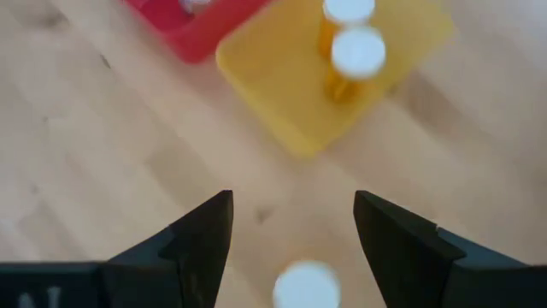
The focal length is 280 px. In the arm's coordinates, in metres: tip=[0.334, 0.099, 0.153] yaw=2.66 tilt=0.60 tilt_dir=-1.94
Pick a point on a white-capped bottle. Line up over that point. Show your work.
White-capped bottle: at (305, 287)
Going straight down, the gripper lands at: (296, 212)
Offset right in the image ≈ 0.006 m
Offset up in the image ≈ -0.052 m
Image right, in the arm's axes = (cos(yaw), sin(yaw)) = (cos(2.66), sin(2.66)) = (-0.886, 0.463)
Image up, in the arm's axes = (-sin(yaw), cos(yaw)) = (-0.463, -0.886)
Move = offset right × image right + offset up × image up = 0.006 × (-0.886, 0.463) + (-0.052) × (-0.463, -0.886) = (0.019, 0.049) m
Goal = tip + move = (0.334, 0.099) + (0.019, 0.049) = (0.353, 0.148) m
Length of the move = √(0.019² + 0.049²) = 0.053 m
Lined up to begin with (within 0.02 m)? 0.053 ≥ 0.02, so no
